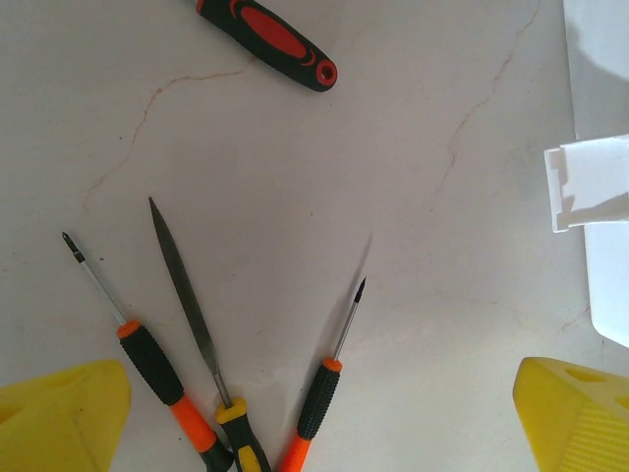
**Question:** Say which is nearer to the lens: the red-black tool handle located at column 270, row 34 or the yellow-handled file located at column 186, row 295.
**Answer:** red-black tool handle

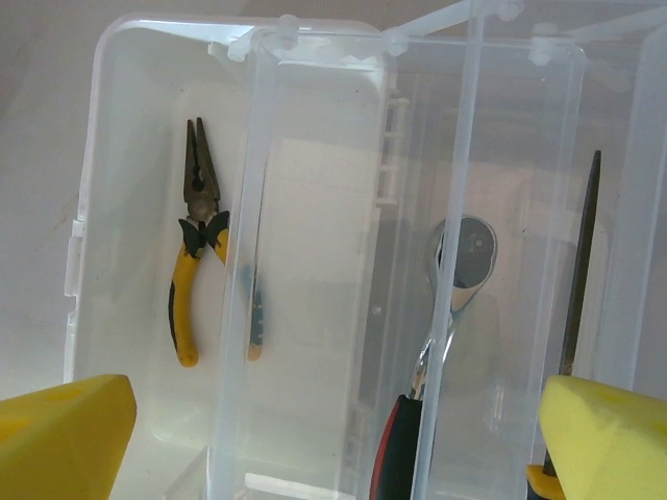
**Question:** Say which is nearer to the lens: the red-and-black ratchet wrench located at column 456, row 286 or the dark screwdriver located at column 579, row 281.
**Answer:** dark screwdriver

